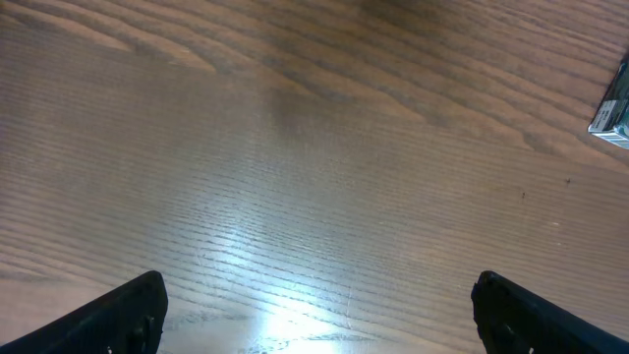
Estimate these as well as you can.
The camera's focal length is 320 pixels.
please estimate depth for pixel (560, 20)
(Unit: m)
About 0.238 meters from the camera.
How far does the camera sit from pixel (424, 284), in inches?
The depth is 10.3 inches.
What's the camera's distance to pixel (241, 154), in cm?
Estimated at 24.3 centimeters.
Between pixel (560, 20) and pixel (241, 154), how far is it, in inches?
Close to 10.3 inches.
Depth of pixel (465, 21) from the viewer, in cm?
Maybe 23.6 centimeters.
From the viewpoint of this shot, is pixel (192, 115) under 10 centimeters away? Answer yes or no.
no
